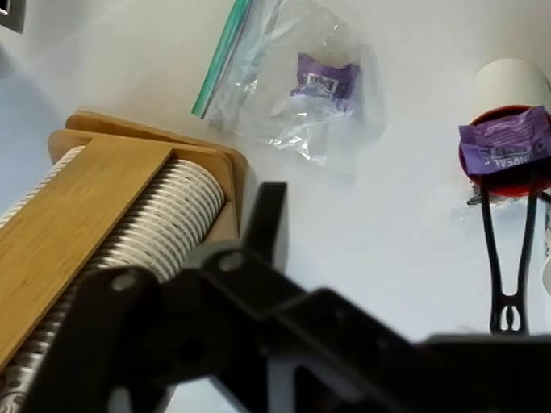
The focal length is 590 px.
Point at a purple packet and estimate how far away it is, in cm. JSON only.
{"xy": [510, 140], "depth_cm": 46.4}
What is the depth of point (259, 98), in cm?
62.5
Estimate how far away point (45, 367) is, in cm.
8.7
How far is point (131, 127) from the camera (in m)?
0.674
